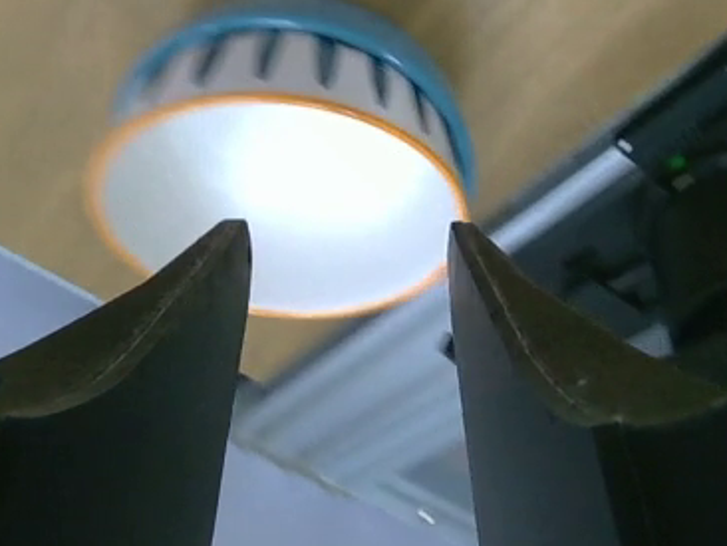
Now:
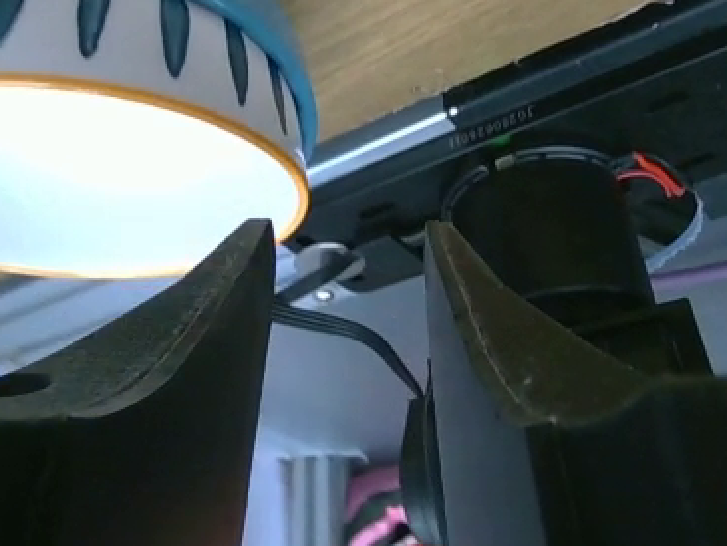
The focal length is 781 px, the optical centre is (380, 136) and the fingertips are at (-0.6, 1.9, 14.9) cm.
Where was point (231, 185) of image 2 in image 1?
[391, 194]
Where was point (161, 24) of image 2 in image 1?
[315, 57]
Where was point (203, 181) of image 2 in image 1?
[369, 194]
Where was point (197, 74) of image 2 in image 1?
[343, 86]
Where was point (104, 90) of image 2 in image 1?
[274, 98]
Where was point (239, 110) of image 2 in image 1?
[379, 109]
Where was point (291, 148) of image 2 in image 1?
[432, 145]
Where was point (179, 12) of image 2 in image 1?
[330, 50]
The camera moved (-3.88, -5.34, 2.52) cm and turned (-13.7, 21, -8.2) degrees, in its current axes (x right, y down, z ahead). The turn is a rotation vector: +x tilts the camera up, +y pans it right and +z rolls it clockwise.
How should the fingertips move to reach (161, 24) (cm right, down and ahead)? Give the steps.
Same point in image 1: (315, 57)
Lens distortion: small
Without the rotation = (315, 57) rotated by (13.7, -21, 8.2) degrees = (18, -195)
Shift in y = -195 - 24 = -219 px
Pixels from centre = -195 - 136 = -331 px
Depth = (focal length × move down - pixels from centre × move ahead) / shift = (781 × (-5.34) - (-331) × 2.52) / (-219) = (-4170.54 - (-834.12)) / (-219) = -3336.42 / (-219) = 15.2 cm
Right of the camera = (x - centre x) × depth / focal length = (161 - 380) × 15.2 / 781 = -4.3 cm
Down from the camera = (y - centre y) × depth / focal length = (24 - 136) × 15.2 / 781 = -2.2 cm
From the fingertips = (right, down, depth) - fingertips = (-4.3, -2.2, 15.2) - (-0.6, 1.9, 14.9) = (-3.7, -4.1, 0.3) cm
Between the fingers? no
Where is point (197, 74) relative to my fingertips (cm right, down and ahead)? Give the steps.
Same point in image 1: (343, 86)
Lens distortion: small
Without the rotation = (343, 86) rotated by (13.7, -21, 8.2) degrees = (51, -152)
Shift in y = -152 - 74 = -226 px
Pixels from centre = -152 - 136 = -288 px
Depth = (focal length × move down - pixels from centre × move ahead) / shift = (781 × (-5.34) - (-288) × 2.52) / (-226) = (-4170.54 - (-725.76)) / (-226) = -3444.78 / (-226) = 15.2 cm
Right of the camera = (x - centre x) × depth / focal length = (197 - 380) × 15.2 / 781 = -3.6 cm
Down from the camera = (y - centre y) × depth / focal length = (74 - 136) × 15.2 / 781 = -1.2 cm
From the fingertips = (right, down, depth) - fingertips = (-3.6, -1.2, 15.2) - (-0.6, 1.9, 14.9) = (-3.0, -3.1, 0.3) cm
Between the fingers? no
